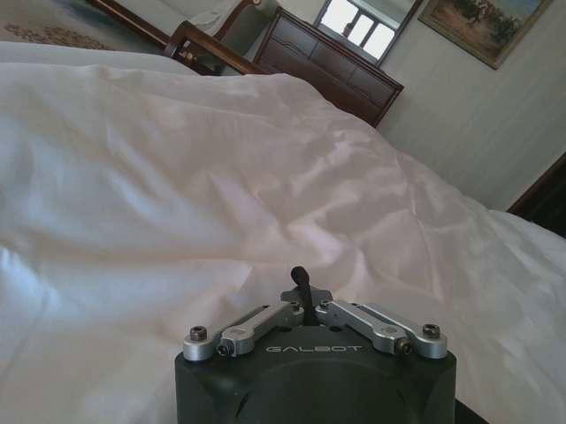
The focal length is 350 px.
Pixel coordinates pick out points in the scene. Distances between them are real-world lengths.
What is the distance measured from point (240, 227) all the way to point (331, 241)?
0.307 ft

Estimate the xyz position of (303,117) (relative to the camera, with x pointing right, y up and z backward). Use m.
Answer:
(0.050, 0.262, -0.922)

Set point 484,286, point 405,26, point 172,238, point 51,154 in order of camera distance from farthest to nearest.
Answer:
point 405,26
point 484,286
point 172,238
point 51,154

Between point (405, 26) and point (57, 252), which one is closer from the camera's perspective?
point (57, 252)

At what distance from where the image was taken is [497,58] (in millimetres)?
2913

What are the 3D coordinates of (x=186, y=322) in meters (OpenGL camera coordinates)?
(-0.055, -0.059, -0.195)

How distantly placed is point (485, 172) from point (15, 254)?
3.719 meters

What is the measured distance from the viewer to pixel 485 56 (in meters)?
2.922

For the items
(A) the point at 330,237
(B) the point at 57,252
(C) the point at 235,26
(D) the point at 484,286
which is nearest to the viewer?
(B) the point at 57,252

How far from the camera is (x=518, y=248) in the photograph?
3.078 feet

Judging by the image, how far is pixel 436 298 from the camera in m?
0.395

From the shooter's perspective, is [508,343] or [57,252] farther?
[508,343]

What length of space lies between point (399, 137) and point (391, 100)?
0.625 metres

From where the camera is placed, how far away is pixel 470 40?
2900 millimetres

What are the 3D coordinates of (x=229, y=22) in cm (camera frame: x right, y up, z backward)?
(-40.1, 140.8, -250.8)

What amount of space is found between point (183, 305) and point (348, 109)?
2833 mm

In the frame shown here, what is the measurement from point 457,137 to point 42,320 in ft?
11.709

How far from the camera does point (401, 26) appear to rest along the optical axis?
2932 mm

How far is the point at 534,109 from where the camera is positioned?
3.005m

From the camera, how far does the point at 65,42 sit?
2145 mm

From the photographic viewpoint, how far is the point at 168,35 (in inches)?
102.18

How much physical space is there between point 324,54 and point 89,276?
9.412ft
